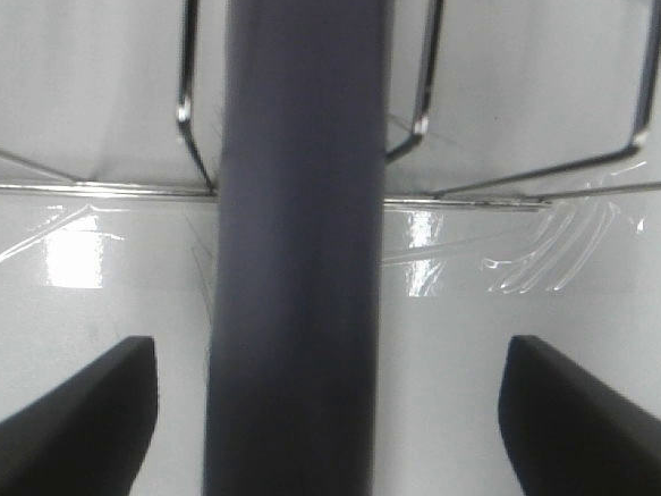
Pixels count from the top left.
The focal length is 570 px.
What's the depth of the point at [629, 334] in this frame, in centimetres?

20.9 cm

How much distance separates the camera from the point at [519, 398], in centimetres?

11.2 cm

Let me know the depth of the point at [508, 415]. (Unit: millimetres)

118 mm

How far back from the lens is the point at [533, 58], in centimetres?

19.2 cm

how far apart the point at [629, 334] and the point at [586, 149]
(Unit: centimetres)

6.9 cm

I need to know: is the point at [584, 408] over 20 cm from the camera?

no

